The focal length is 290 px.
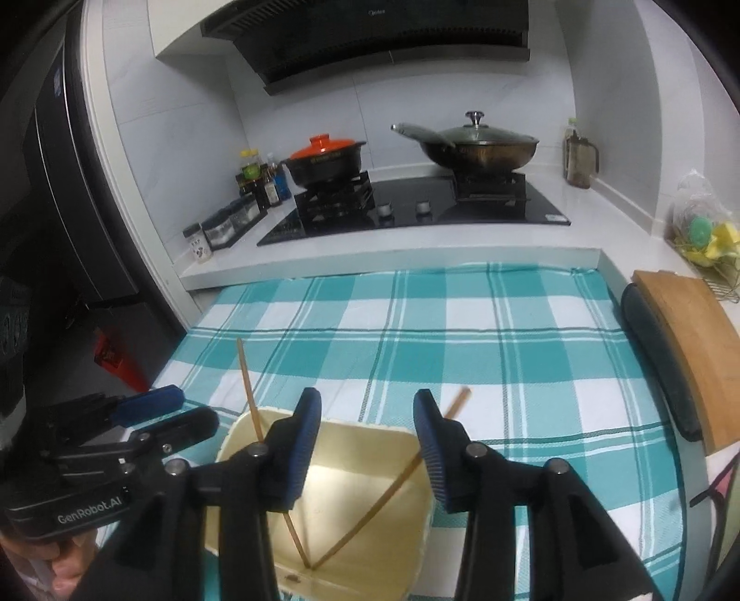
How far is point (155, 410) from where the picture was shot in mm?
150

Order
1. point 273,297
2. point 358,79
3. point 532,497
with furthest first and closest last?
point 358,79
point 273,297
point 532,497

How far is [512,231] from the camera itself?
0.482 meters

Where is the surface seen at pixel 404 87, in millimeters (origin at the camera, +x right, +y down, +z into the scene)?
(132, -774, 706)

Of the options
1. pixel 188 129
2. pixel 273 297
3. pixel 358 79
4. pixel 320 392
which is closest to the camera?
pixel 320 392

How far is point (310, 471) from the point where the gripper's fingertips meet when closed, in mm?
211

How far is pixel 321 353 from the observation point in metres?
0.421

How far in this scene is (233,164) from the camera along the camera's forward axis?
0.856 meters

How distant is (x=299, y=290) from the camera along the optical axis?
569 millimetres

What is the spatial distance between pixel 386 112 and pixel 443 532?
1078 mm

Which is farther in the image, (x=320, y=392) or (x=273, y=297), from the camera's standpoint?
(x=273, y=297)

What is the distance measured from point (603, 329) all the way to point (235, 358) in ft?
2.001

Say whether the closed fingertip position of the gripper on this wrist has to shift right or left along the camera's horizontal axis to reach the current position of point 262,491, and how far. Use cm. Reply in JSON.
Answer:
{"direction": "left", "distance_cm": 3.1}

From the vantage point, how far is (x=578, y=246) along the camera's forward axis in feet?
1.335

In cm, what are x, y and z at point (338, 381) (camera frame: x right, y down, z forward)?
(-3.6, 8.3, 37.6)

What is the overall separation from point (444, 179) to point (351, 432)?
86.0 cm

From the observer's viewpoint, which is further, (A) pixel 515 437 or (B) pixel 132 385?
(B) pixel 132 385

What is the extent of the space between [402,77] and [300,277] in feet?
2.502

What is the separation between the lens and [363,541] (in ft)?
0.703

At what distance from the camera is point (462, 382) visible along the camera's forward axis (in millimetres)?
332

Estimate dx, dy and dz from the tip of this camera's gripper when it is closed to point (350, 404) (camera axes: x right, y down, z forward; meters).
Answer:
(-0.020, 0.069, 0.214)

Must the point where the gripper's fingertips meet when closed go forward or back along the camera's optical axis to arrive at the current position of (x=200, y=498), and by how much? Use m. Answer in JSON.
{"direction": "back", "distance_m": 0.064}

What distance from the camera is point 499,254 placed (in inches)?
18.21

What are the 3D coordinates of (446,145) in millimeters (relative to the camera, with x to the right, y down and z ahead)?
(172, -370, 504)

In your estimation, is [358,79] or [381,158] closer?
[358,79]

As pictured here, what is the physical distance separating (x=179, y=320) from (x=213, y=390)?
443mm

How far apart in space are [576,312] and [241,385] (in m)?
0.545
